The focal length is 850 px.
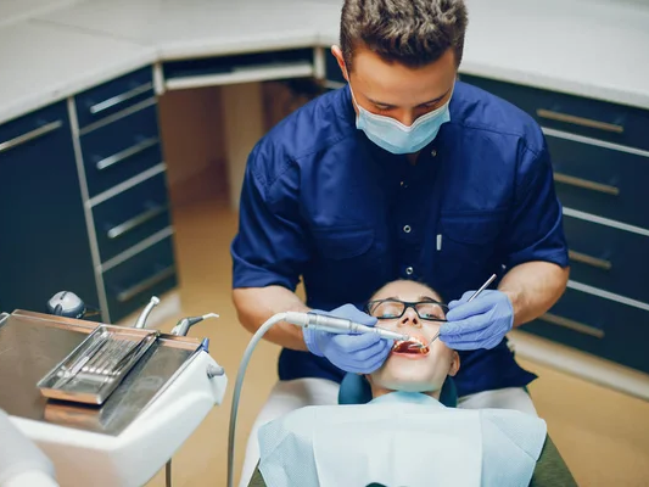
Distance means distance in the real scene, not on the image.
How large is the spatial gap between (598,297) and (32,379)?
6.09 feet

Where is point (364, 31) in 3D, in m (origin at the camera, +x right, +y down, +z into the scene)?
(0.07, -0.36, 1.45)

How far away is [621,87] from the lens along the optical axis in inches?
88.3

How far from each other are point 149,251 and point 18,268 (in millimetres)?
499

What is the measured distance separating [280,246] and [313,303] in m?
0.17

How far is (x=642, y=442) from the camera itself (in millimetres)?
2442

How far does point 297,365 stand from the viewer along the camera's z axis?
1825 mm

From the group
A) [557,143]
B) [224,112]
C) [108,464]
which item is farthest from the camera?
[224,112]

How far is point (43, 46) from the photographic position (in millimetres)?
2615

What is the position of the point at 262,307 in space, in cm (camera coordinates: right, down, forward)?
(-12, 13, 169)

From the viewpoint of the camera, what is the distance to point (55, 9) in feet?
9.68

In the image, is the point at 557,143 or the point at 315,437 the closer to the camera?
the point at 315,437

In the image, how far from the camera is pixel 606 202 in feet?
7.87

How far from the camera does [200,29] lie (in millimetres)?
2706

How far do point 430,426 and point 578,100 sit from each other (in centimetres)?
119

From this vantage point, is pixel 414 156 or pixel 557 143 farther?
pixel 557 143

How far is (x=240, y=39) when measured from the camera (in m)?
2.63

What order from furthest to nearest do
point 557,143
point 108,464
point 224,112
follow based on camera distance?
1. point 224,112
2. point 557,143
3. point 108,464

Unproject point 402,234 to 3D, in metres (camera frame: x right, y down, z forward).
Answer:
(0.16, -0.02, 1.76)

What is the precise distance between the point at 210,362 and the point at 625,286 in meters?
1.68

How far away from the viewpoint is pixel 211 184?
3.72 meters

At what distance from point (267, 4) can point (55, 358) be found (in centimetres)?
207

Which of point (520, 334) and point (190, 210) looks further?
point (190, 210)
